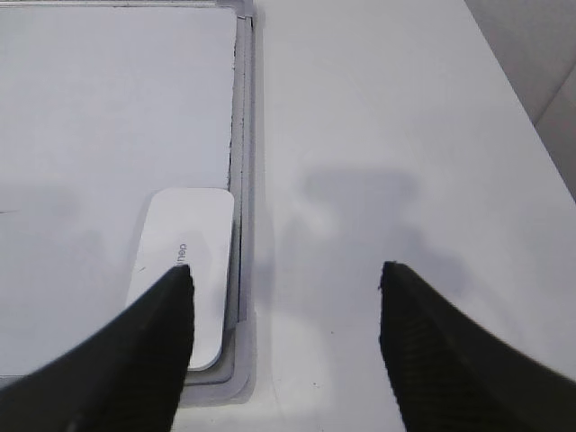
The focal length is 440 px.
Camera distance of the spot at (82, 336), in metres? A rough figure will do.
Approx. 0.30m
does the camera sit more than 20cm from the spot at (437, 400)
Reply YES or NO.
NO
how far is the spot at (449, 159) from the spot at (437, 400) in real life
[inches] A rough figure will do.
Approx. 14in
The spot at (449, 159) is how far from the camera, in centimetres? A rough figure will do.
Approx. 41cm
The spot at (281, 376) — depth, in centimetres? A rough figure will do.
Approx. 30cm
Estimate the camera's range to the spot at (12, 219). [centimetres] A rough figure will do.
Approx. 35cm
